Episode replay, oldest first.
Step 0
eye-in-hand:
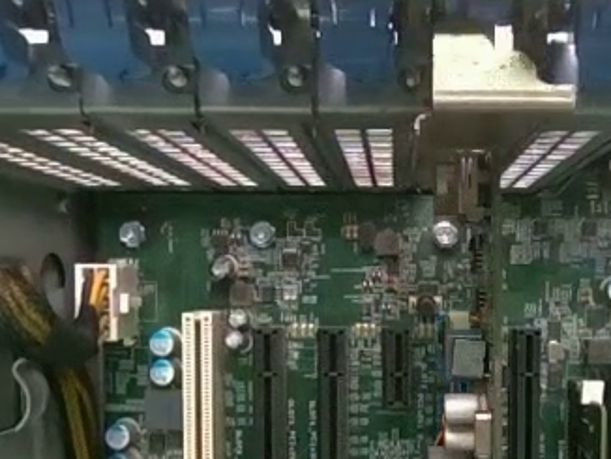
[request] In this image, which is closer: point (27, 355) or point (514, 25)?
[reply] point (514, 25)
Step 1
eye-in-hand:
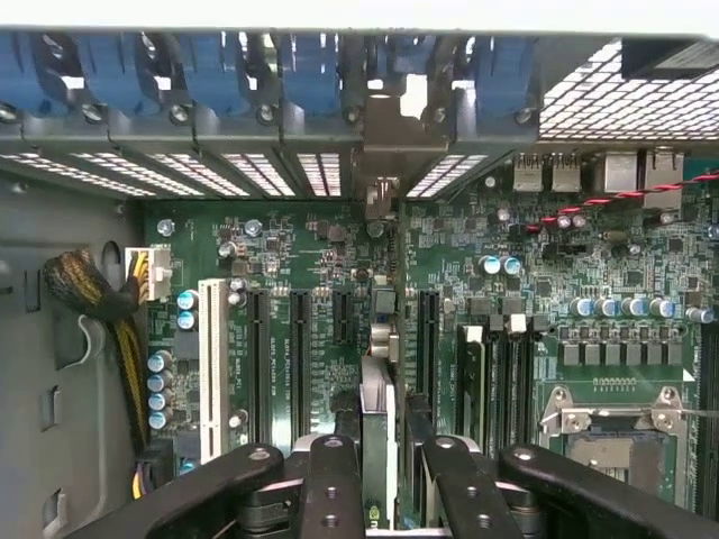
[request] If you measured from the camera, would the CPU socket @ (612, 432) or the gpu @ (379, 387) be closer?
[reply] gpu
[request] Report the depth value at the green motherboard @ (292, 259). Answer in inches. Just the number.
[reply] 8.4
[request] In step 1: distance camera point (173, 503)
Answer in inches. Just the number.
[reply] 3.2
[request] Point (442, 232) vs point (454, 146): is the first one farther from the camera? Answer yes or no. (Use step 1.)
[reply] Yes
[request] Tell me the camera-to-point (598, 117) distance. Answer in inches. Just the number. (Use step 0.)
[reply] 5.1
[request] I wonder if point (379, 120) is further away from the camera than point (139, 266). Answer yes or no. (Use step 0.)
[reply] No
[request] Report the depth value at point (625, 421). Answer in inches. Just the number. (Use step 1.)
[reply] 8.6
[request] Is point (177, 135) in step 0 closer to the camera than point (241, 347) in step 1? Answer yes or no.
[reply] Yes
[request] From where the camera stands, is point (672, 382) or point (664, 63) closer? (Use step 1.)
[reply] point (664, 63)
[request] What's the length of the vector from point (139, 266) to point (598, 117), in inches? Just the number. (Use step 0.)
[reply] 6.3
